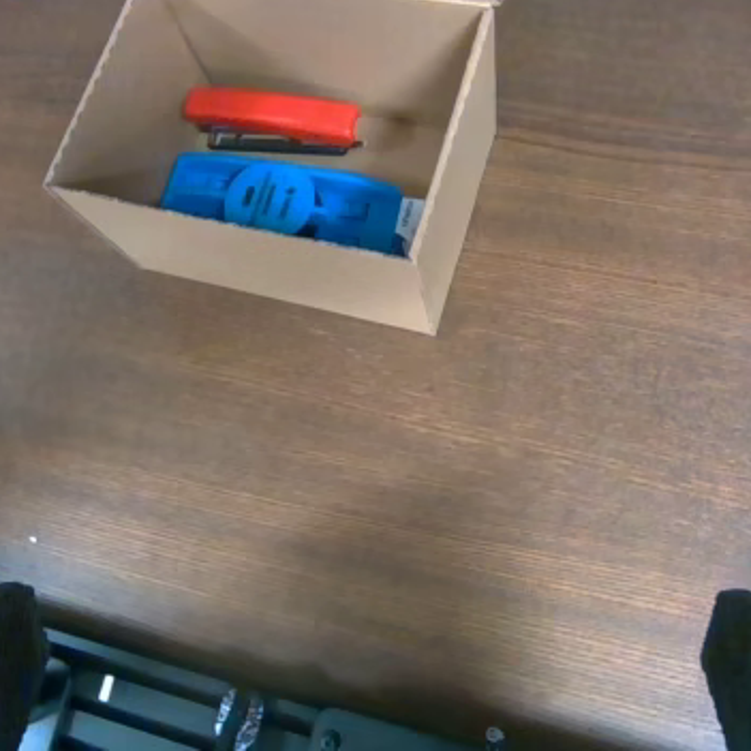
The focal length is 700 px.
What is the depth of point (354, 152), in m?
0.43
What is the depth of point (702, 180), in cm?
39.0
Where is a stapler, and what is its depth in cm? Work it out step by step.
Position in the image: (251, 120)
Opposite edges: (184, 116), (356, 129)
Span in the image = √((356 − 184)² + (129 − 116)²) = 172 px
Physical span ≈ 10.3 cm
Distance from the camera = focal length × physical span / span in the image = 700 × 10.3 / 172 = 41.9 cm
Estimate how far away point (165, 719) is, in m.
0.34
